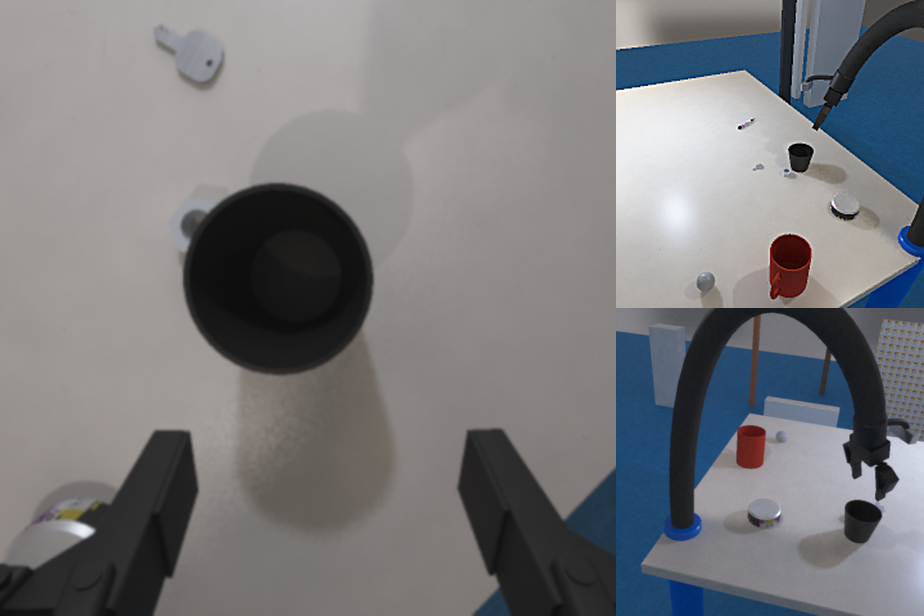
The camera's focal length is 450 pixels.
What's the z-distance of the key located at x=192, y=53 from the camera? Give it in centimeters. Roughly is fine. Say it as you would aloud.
Twenty-eight centimetres.

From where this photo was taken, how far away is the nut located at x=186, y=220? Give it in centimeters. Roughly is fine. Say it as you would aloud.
Twenty-eight centimetres.

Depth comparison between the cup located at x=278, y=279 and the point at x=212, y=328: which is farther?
The cup located at x=278, y=279.

